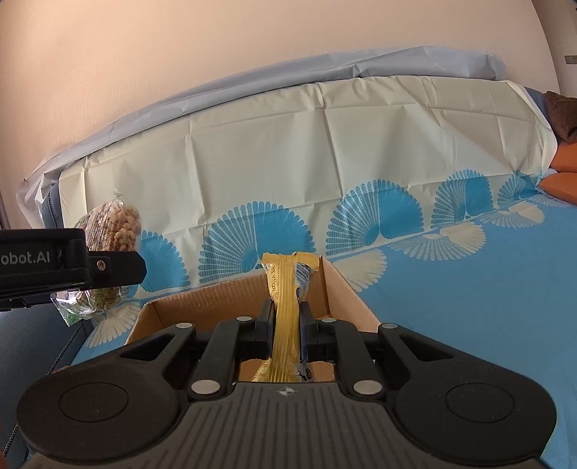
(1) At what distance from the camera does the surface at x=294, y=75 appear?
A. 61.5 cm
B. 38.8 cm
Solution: A
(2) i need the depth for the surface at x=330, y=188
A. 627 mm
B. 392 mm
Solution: A
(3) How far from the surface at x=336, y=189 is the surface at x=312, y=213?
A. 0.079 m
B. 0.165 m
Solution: A
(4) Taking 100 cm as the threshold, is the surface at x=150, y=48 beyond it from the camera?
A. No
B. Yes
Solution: A
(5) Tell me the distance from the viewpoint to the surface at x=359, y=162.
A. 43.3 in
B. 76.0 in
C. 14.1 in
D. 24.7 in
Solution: D
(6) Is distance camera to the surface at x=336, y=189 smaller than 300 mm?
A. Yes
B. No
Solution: B
